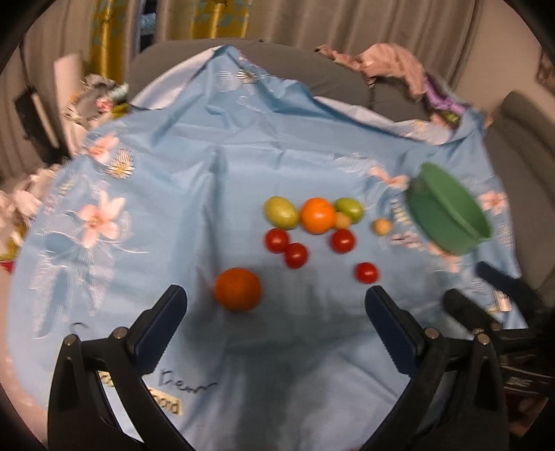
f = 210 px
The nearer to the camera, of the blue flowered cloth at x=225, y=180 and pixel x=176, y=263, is pixel x=176, y=263.
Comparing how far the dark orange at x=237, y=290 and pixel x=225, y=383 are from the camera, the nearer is pixel x=225, y=383.
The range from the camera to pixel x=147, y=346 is 6.1 cm.
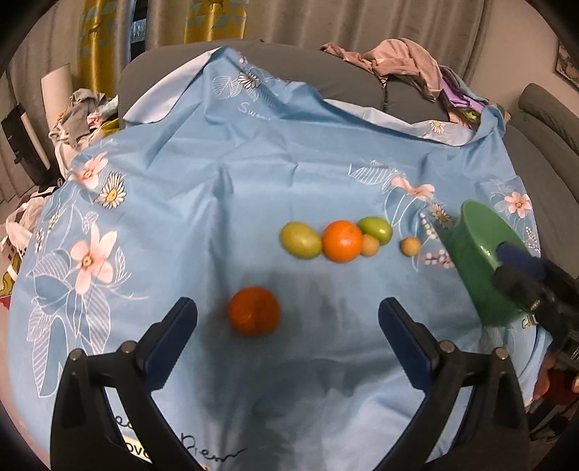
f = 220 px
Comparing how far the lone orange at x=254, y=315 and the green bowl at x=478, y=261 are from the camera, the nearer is the lone orange.
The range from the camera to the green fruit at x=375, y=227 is 25.3 cm.
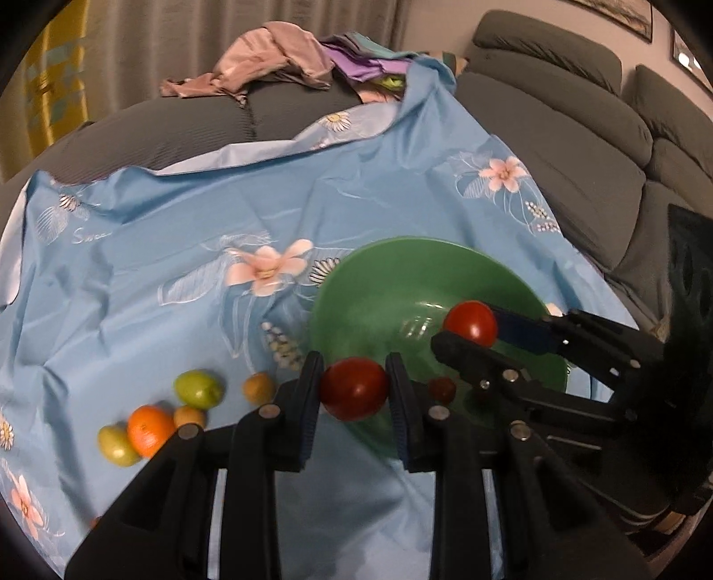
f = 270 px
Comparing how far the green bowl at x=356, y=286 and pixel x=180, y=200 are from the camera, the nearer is the green bowl at x=356, y=286.
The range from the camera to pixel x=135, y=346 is 21.3 cm.
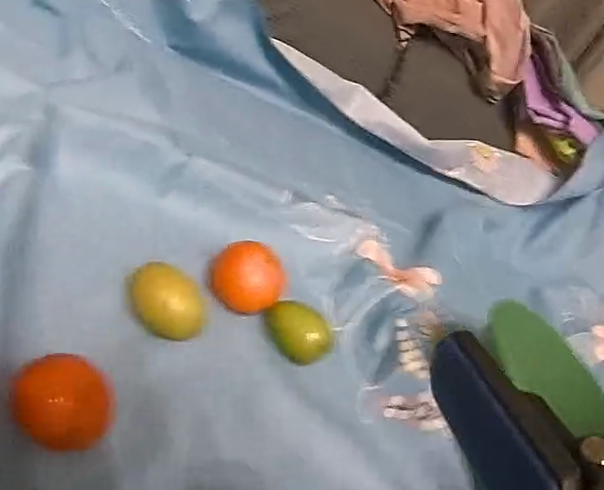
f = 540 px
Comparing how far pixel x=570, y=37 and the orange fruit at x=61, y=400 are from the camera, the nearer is the orange fruit at x=61, y=400.
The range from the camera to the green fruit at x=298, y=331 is 32.7 cm.
